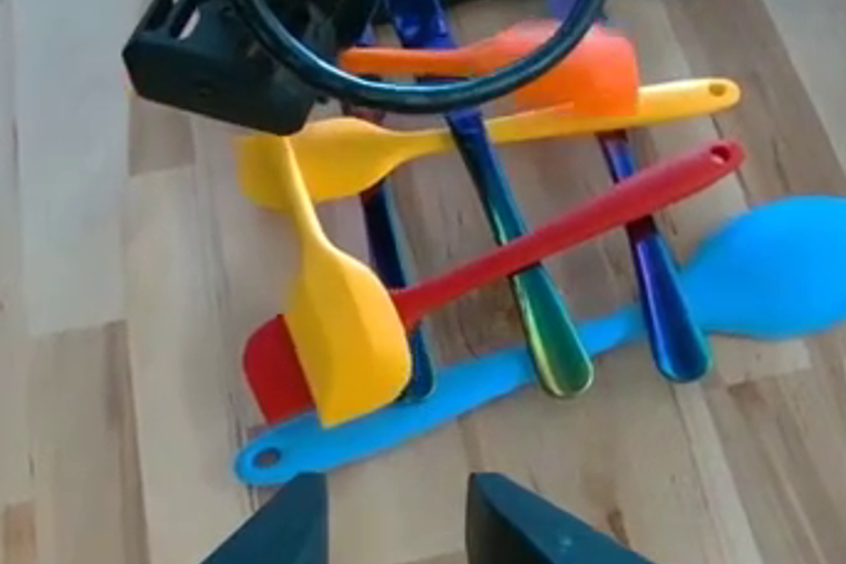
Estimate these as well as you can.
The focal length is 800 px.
Question: For an observer opposite the camera and looking at it, does the yellow spatula at (352, 152) appear to the right of the orange utensil at (594, 80)?
Answer: Yes

Question: Wedging a spacer between the orange utensil at (594, 80) and the yellow spatula at (352, 152), should it be placed just left or right of the yellow spatula at (352, 152) in the image?
Answer: Right

Question: Suppose a camera move to centre the blue spoon at (792, 268) is too small. Which side of centre will the blue spoon at (792, 268) still be on, left or right?
Answer: Right

